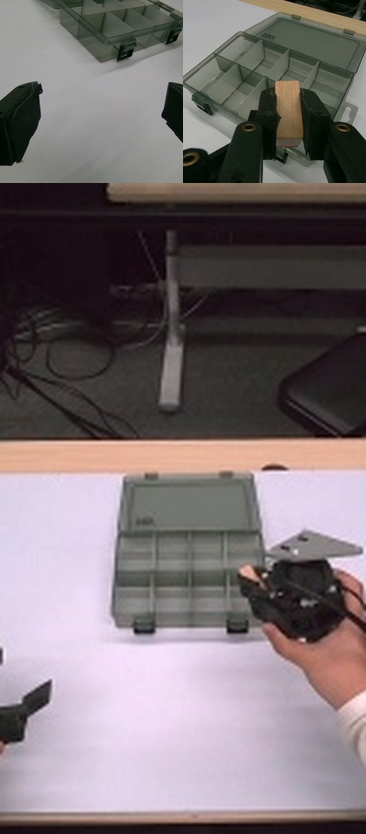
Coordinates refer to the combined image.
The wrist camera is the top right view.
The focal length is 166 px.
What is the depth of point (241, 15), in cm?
39.2
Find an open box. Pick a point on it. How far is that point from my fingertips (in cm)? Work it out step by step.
Where the fingertips would meet: at (285, 100), depth ≈ 11.2 cm
Open box: at (237, 82), depth ≈ 25.2 cm
Forward = object depth - fingertip depth = 25.2 - 11.2 = 14.0 cm
Right of the fingertips ≈ -6.2 cm
Down from the fingertips ≈ -2.1 cm
Straight-line distance = sqrt(forward^2 + right^2 + down^2) = sqrt(14.0^2 + (-6.2)^2 + (-2.1)^2) = 15.5 cm
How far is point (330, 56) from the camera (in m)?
0.293
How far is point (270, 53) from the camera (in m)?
0.283
